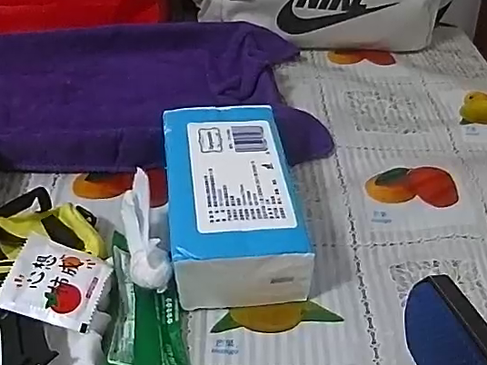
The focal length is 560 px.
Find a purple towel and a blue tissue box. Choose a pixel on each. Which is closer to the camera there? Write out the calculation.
Purple towel: pixel (84, 98), depth ≈ 57.7 cm
Blue tissue box: pixel (235, 217), depth ≈ 35.3 cm
Depths: 35.3 < 57.7
Closer to the camera: blue tissue box
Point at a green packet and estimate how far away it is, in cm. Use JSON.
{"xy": [144, 348], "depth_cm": 31.6}
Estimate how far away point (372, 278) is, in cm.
37.3
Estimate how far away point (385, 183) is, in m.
0.452
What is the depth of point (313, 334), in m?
0.338
